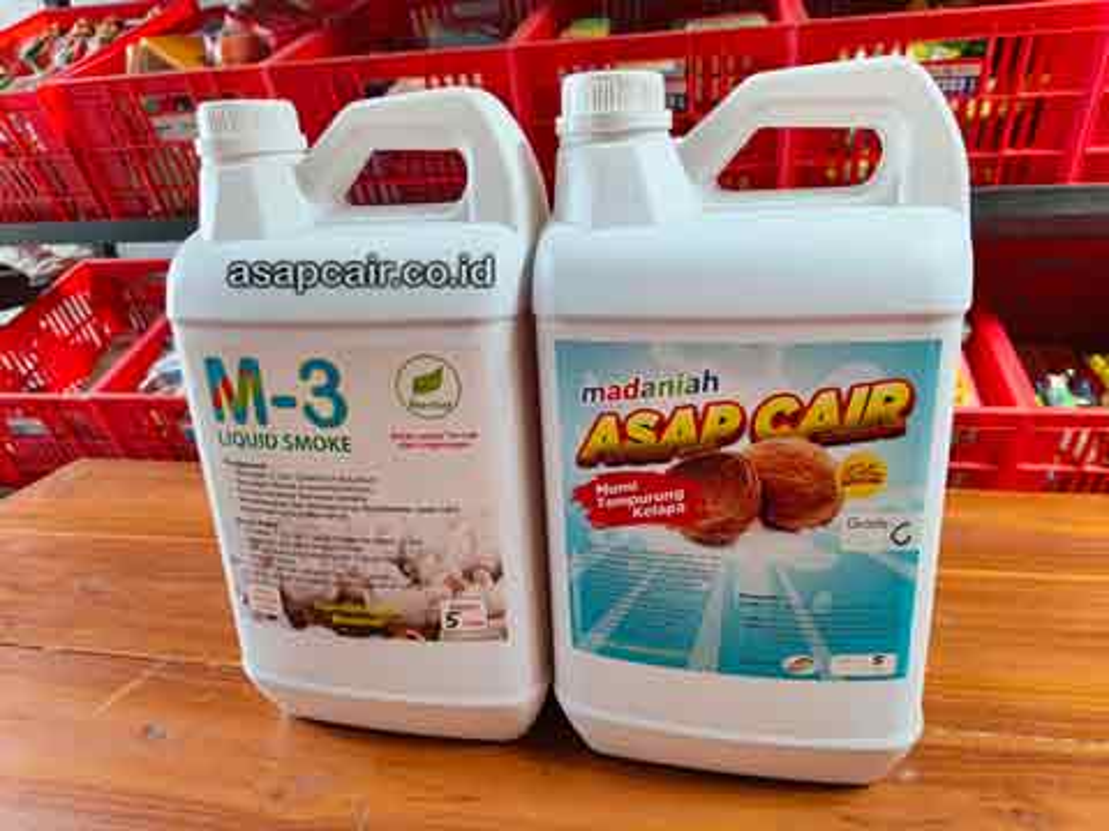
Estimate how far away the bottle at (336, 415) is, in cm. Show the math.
Edges: (360, 101), (364, 729)
Actual size ≈ 33.4 cm
Size in pixels = √((364 - 360)² + (729 - 101)²) = 628 px
Focal length ≈ 740 px
Depth = focal length × actual size / size in pixels = 740 × 33.4 / 628 = 39.4 cm
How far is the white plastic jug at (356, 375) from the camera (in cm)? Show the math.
Edges: (360, 101), (364, 729)
Actual size ≈ 33.4 cm
Size in pixels = √((364 - 360)² + (729 - 101)²) = 628 px
Depth = focal length × actual size / size in pixels = 740 × 33.4 / 628 = 39.4 cm
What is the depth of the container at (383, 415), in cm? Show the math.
Edges: (362, 101), (366, 729)
Actual size ≈ 33.4 cm
Size in pixels = √((366 - 362)² + (729 - 101)²) = 628 px
Depth = focal length × actual size / size in pixels = 740 × 33.4 / 628 = 39.4 cm
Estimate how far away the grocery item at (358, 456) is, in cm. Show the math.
Edges: (362, 101), (366, 729)
Actual size ≈ 33.4 cm
Size in pixels = √((366 - 362)² + (729 - 101)²) = 628 px
Depth = focal length × actual size / size in pixels = 740 × 33.4 / 628 = 39.4 cm
